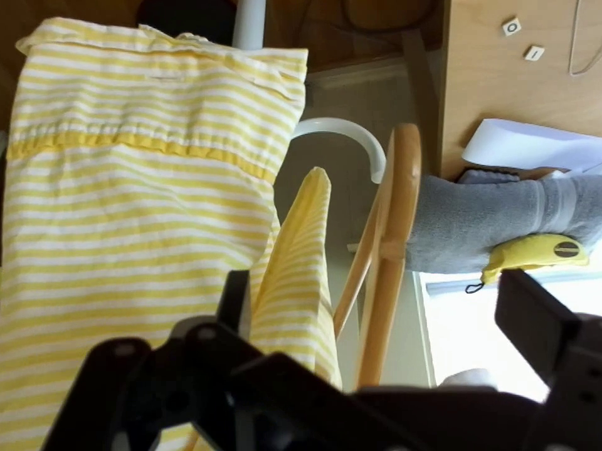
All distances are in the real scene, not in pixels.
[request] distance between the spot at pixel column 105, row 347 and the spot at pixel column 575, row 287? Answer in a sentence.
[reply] The real-world distance between the spot at pixel column 105, row 347 and the spot at pixel column 575, row 287 is approximately 43.2 inches.
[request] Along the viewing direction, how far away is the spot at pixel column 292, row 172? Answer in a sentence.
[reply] The distance from the camera to the spot at pixel column 292, row 172 comes out to 54.1 inches.
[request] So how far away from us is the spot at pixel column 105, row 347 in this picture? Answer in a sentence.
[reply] The z-distance from the camera to the spot at pixel column 105, row 347 is 4.1 inches.
